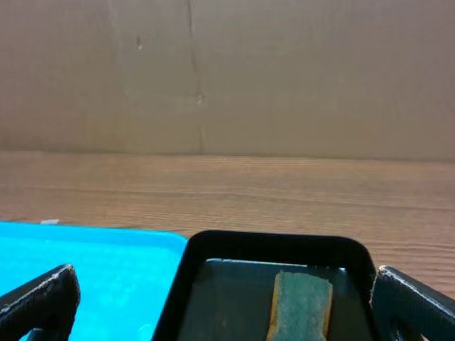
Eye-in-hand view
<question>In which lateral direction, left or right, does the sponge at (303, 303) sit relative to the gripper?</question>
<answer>right</answer>
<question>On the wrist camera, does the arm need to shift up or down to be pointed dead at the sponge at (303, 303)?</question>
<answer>down</answer>
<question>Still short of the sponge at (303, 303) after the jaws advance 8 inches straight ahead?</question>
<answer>no</answer>
